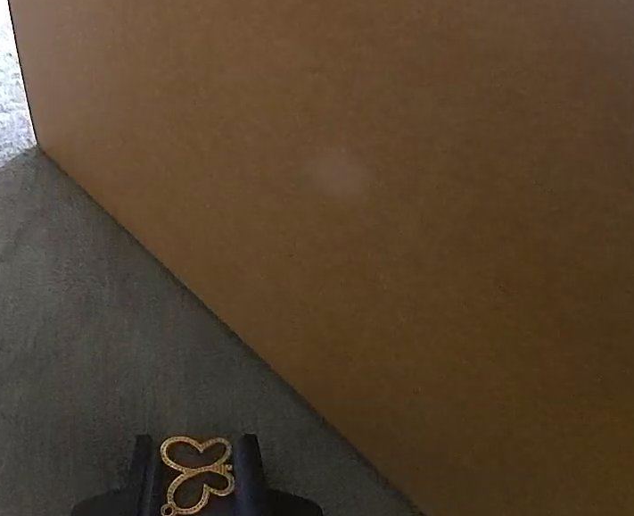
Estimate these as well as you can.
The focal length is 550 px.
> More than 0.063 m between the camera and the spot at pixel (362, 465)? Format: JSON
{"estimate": true}
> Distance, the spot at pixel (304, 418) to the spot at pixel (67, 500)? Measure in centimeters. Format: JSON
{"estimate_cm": 6.1}
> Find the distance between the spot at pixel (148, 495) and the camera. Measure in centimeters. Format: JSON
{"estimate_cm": 8.8}
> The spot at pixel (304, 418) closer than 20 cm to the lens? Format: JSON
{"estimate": true}
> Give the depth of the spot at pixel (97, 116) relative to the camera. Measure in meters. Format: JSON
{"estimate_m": 0.131}
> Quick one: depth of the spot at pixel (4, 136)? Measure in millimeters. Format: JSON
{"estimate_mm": 180}
